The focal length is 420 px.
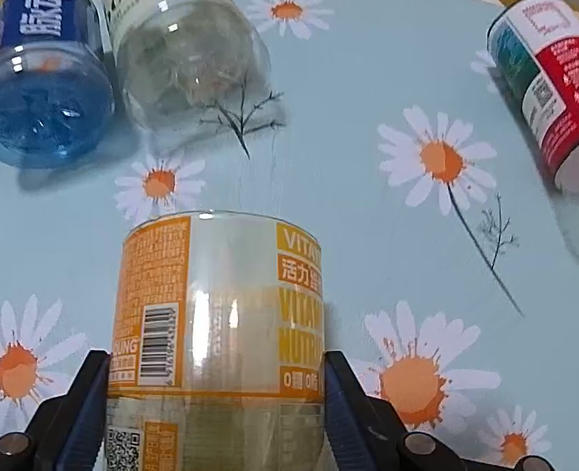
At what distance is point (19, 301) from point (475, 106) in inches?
9.48

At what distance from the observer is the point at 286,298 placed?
0.100m

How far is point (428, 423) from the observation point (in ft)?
0.447

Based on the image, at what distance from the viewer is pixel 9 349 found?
14.0cm

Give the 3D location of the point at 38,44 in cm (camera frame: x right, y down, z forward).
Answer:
(-9.9, -8.1, 13.8)

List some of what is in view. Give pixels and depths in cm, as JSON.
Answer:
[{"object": "yellow-orange label", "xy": [217, 364], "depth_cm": 8.6}]

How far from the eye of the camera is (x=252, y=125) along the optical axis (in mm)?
191

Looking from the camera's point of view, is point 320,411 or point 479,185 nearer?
point 320,411

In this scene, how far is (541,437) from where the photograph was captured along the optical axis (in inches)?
5.23

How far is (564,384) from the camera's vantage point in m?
0.142

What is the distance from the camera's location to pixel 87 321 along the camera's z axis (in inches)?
5.81

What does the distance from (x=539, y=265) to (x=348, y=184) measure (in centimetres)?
9.5

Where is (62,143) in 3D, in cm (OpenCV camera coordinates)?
(-10.1, -4.3, 16.8)

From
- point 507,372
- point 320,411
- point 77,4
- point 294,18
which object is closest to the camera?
point 320,411

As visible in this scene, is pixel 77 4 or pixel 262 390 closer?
pixel 262 390

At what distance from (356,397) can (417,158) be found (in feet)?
0.413

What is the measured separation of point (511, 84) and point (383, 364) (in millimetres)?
161

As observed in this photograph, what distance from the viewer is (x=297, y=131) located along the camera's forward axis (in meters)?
0.190
